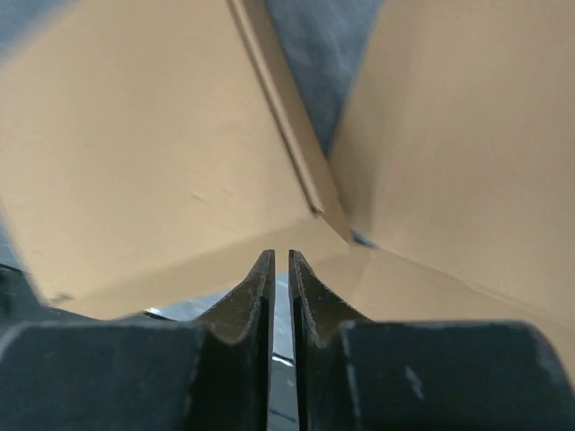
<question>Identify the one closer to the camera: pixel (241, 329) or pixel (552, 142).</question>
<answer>pixel (241, 329)</answer>
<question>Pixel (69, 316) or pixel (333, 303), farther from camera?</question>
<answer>pixel (69, 316)</answer>
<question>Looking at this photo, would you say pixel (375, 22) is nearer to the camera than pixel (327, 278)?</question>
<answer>yes</answer>
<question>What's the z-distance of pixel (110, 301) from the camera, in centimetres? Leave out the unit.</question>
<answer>30.2</answer>
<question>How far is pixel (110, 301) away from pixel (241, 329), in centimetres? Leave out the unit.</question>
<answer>27.5</answer>
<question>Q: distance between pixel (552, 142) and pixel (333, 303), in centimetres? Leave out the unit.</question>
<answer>21.6</answer>
